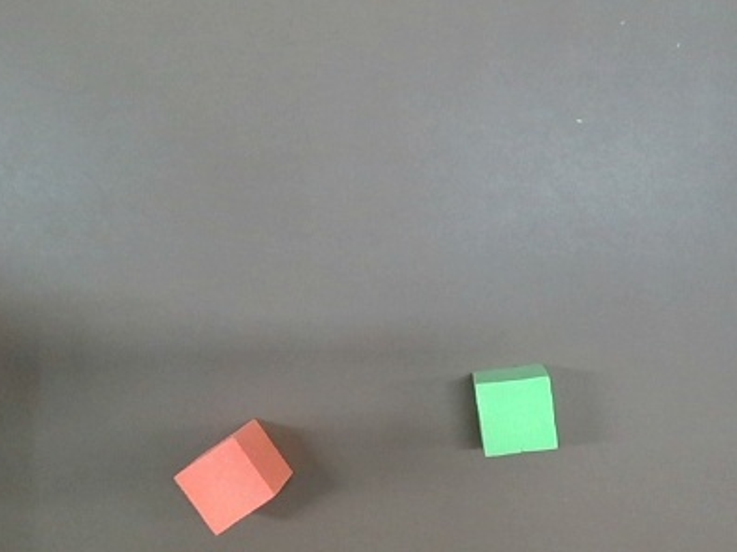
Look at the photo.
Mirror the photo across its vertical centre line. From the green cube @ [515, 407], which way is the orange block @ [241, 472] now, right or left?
right
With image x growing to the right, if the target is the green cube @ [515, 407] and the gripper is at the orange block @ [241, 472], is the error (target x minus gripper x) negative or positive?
positive
